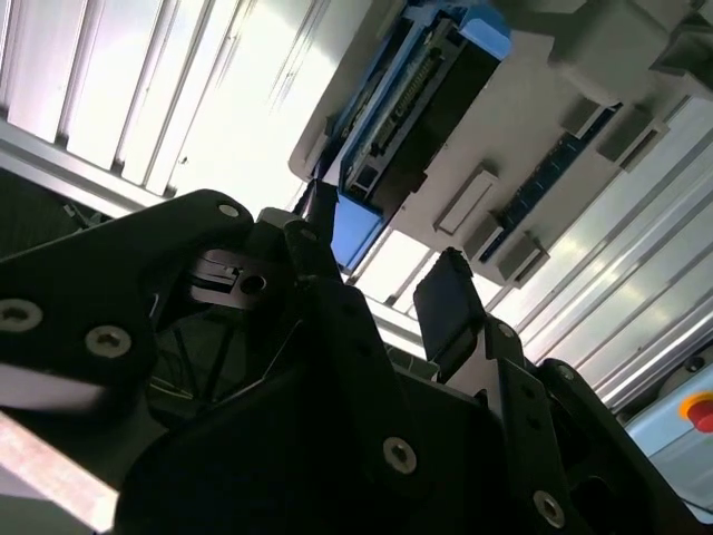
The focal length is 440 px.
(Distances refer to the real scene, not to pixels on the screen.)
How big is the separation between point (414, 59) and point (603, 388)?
0.419 m

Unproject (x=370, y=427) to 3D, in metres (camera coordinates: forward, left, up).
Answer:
(0.065, -0.002, -0.024)

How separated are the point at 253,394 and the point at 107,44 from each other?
0.302 meters

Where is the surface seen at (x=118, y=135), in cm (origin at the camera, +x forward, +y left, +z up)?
(31.3, 16.8, 9.3)

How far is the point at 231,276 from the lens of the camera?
0.100m

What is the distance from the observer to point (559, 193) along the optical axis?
329 mm

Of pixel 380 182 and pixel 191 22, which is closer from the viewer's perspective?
pixel 380 182

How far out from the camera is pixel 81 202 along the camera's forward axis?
0.337 meters

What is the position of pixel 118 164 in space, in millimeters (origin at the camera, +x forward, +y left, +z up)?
(326, 175, 75)

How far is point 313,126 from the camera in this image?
0.306 meters

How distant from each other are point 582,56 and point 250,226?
131mm

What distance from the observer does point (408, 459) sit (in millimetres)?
64

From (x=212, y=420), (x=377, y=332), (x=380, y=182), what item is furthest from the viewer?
(x=380, y=182)

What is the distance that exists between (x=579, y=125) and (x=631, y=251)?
141 mm

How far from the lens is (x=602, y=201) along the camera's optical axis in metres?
0.340

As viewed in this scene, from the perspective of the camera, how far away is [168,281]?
0.282 ft

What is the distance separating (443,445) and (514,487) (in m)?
0.014

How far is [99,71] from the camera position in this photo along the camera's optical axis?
0.954ft

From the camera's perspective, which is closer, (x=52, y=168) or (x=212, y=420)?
(x=212, y=420)

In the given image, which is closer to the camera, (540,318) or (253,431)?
(253,431)

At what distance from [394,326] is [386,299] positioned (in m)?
0.031

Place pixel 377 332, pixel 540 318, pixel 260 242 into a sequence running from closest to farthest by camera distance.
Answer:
pixel 377 332, pixel 260 242, pixel 540 318

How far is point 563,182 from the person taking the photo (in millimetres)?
324
